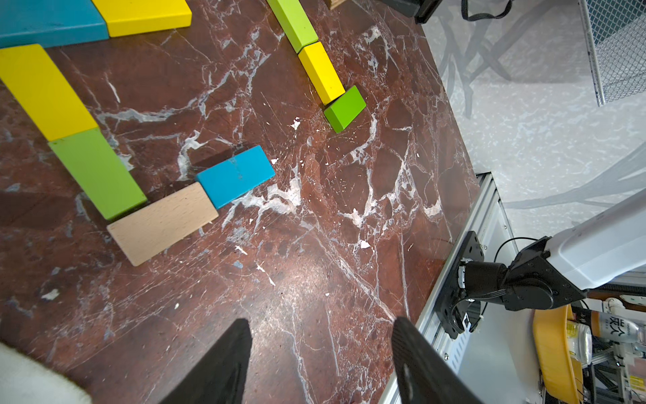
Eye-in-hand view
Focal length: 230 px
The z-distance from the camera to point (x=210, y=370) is 7 cm.
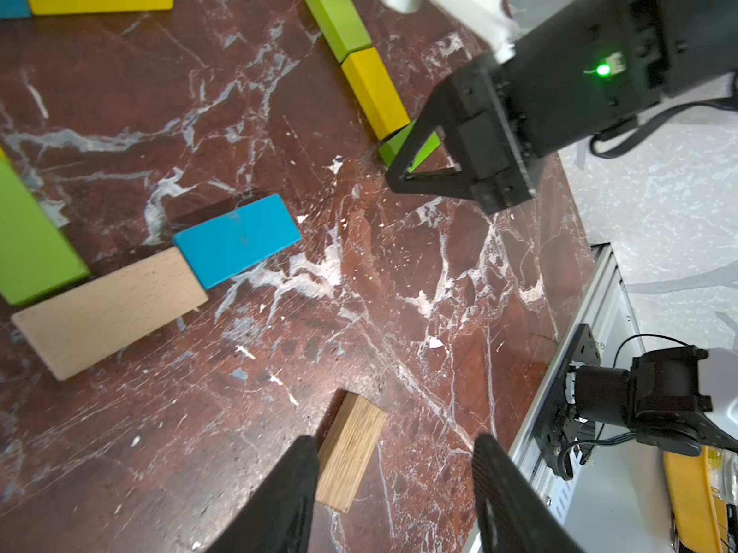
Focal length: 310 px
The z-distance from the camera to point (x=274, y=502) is 7 cm.
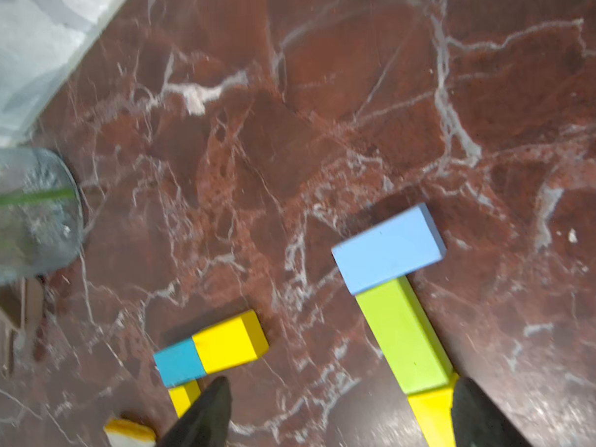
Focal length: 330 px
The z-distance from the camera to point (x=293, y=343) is 25 cm.
